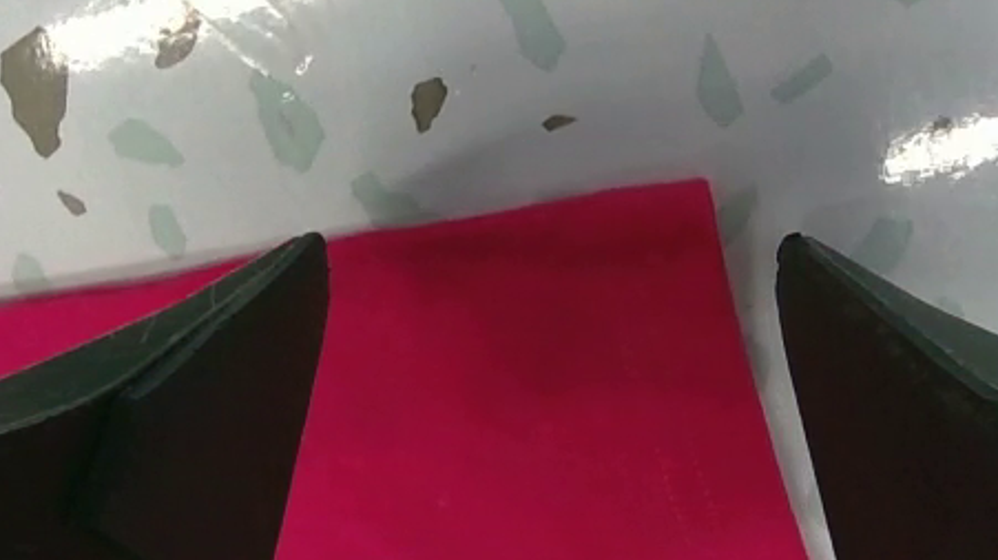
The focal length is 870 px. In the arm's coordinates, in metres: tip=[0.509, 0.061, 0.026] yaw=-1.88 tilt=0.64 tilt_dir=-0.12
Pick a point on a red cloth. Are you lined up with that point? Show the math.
Red cloth: pixel (536, 483)
Where the gripper would land, going straight down: (558, 237)
Offset right in the image ≈ -0.005 m
Offset up in the image ≈ -0.055 m
Image right, in the arm's axes = (cos(yaw), sin(yaw)) = (cos(-1.88), sin(-1.88)) = (-0.304, -0.953)
Image up, in the arm's axes = (-sin(yaw), cos(yaw)) = (0.953, -0.304)
Move = offset right × image right + offset up × image up = -0.005 × (-0.304, -0.953) + (-0.055) × (0.953, -0.304) = (-0.051, 0.021) m
Target = tip + move = (0.509, 0.061) + (-0.051, 0.021) = (0.458, 0.082) m
Length of the move = √((-0.051)² + 0.021²) = 0.055 m
Lined up (within 0.02 m)? 0.055 ≥ 0.02, so no
